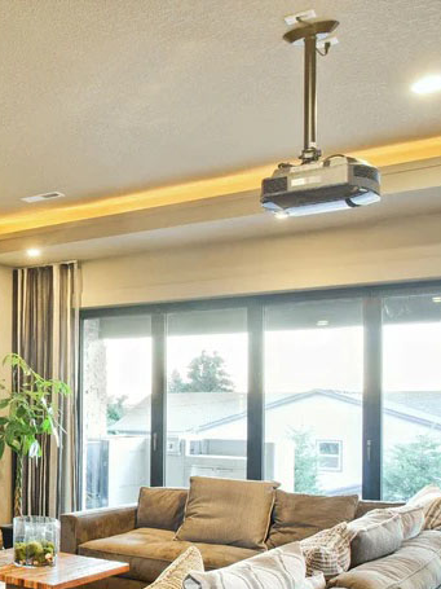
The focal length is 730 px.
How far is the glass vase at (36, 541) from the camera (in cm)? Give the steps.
Opposite edges: (35, 515), (35, 566)
Real size ≈ 26.5 cm
Size in pixels = 566 − 515 = 51 px
Depth = focal length × real size ÷ size in pixels = 730 × 26.5 ÷ 51 = 379.3 cm
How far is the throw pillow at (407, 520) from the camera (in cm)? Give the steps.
Opposite edges: (377, 513), (424, 513)
Real size ≈ 19.6 cm
Size in pixels = 424 − 377 = 47 px
Depth = focal length × real size ÷ size in pixels = 730 × 19.6 ÷ 47 = 304.4 cm
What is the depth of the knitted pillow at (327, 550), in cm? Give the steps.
Opposite edges: (327, 528), (327, 579)
Real size ≈ 17.4 cm
Size in pixels = 579 − 528 = 51 px
Depth = focal length × real size ÷ size in pixels = 730 × 17.4 ÷ 51 = 249.1 cm
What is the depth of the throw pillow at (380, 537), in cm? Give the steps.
Opposite edges: (350, 548), (403, 530)
Real size ≈ 20.6 cm
Size in pixels = √((403 − 350)² + (548 − 530)²) = 56 px
Depth = focal length × real size ÷ size in pixels = 730 × 20.6 ÷ 56 = 268.5 cm
